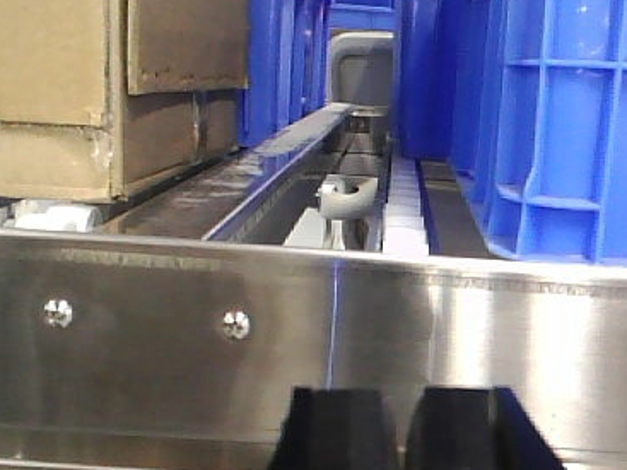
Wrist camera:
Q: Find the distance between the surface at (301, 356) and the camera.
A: About 27.6 cm.
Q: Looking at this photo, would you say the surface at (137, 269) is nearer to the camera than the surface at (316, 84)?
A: Yes.
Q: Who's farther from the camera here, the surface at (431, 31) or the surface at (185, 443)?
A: The surface at (431, 31).
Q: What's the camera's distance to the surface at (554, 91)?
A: About 31.2 cm.
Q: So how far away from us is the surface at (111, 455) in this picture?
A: About 28.6 cm.
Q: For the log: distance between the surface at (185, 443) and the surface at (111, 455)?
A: About 2.5 cm.
